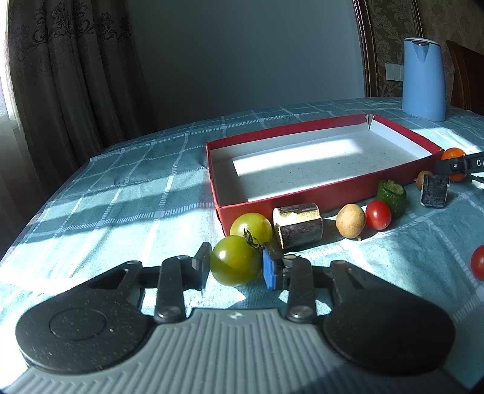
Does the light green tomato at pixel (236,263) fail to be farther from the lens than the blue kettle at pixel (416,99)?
yes

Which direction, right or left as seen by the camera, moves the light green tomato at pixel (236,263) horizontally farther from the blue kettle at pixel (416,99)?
left

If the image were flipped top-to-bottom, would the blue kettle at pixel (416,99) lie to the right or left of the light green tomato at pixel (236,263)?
right

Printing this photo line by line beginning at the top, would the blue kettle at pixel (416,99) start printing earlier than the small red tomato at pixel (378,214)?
yes

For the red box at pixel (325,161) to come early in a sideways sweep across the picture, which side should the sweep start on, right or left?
right

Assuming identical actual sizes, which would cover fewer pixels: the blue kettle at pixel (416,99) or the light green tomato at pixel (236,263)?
the blue kettle

